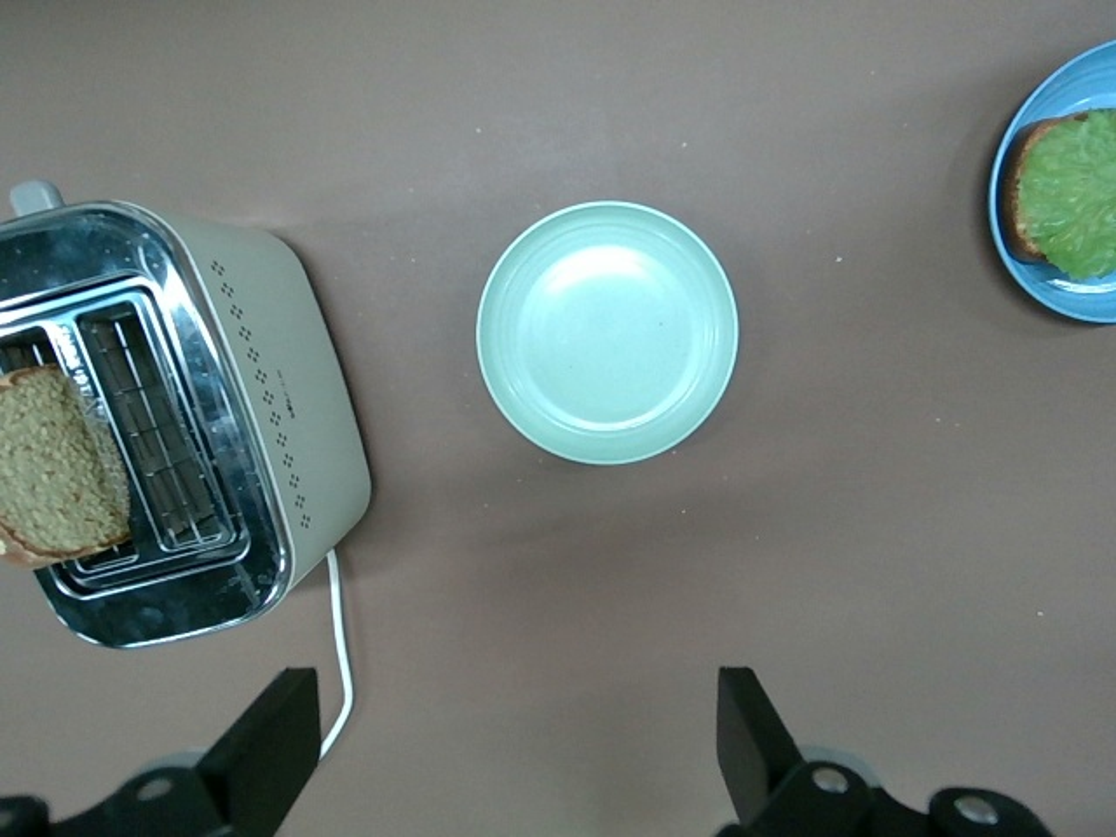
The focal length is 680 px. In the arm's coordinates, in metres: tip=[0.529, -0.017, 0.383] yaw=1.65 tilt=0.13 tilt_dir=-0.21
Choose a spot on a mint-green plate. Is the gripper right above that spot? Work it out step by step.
Mint-green plate: at (605, 321)
Where the gripper would land: (568, 400)
Error right in the picture: about 0.030 m
Error up in the picture: about 0.061 m
Picture right, in the arm's axes = (cos(yaw), sin(yaw)) = (cos(1.65), sin(1.65)) = (-0.079, 0.997)
Picture up, in the arm's axes = (-sin(yaw), cos(yaw)) = (-0.997, -0.079)
Move = error right * picture right + error up * picture up = 0.030 * (-0.079, 0.997) + 0.061 * (-0.997, -0.079) = (-0.063, 0.025) m
Target = tip + move = (0.529, -0.017) + (-0.063, 0.025) = (0.466, 0.008) m
Distance to move = sqrt((-0.063)^2 + 0.025^2) = 0.068 m
Lined up (within 0.02 m)? 0.068 >= 0.02, so no
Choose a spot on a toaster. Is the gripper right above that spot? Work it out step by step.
Toaster: at (183, 323)
Where the gripper would land: (568, 400)
Error right in the picture: about -0.201 m
Error up in the picture: about 0.077 m
Picture right, in the arm's axes = (cos(yaw), sin(yaw)) = (cos(1.65), sin(1.65)) = (-0.079, 0.997)
Picture up, in the arm's axes = (-sin(yaw), cos(yaw)) = (-0.997, -0.079)
Move = error right * picture right + error up * picture up = -0.201 * (-0.079, 0.997) + 0.077 * (-0.997, -0.079) = (-0.061, -0.206) m
Target = tip + move = (0.529, -0.017) + (-0.061, -0.206) = (0.468, -0.223) m
Distance to move = sqrt((-0.061)^2 + (-0.206)^2) = 0.215 m
Lined up (within 0.02 m)? 0.215 >= 0.02, so no
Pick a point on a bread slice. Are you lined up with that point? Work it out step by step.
Bread slice: at (63, 483)
Where the gripper would land: (568, 400)
Error right in the picture: about -0.274 m
Error up in the picture: about -0.008 m
Picture right, in the arm's axes = (cos(yaw), sin(yaw)) = (cos(1.65), sin(1.65)) = (-0.079, 0.997)
Picture up, in the arm's axes = (-sin(yaw), cos(yaw)) = (-0.997, -0.079)
Move = error right * picture right + error up * picture up = -0.274 * (-0.079, 0.997) + (-0.008) * (-0.997, -0.079) = (0.030, -0.273) m
Target = tip + move = (0.529, -0.017) + (0.030, -0.273) = (0.559, -0.290) m
Distance to move = sqrt(0.030^2 + (-0.273)^2) = 0.275 m
Lined up (within 0.02 m)? 0.275 >= 0.02, so no
